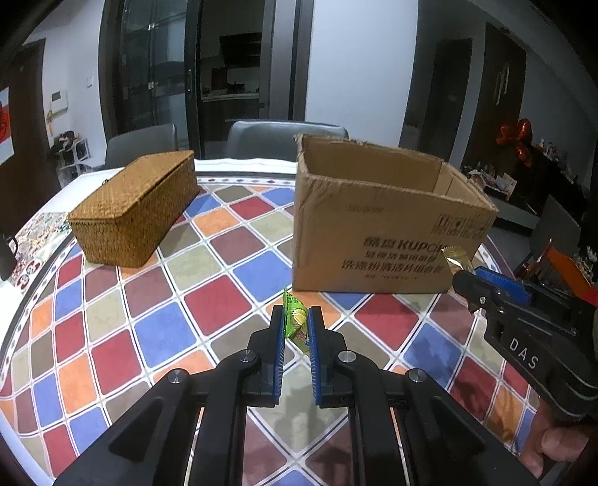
closest to lens, the point at x=242, y=262 or the point at x=408, y=243: point at x=408, y=243
the point at x=460, y=202 minus the point at x=264, y=383 depth (centimetres): 11
deeper object, the point at x=173, y=280 vs the point at x=253, y=129: point at x=253, y=129
the point at x=158, y=214 depth from viewpoint (centimetres): 32
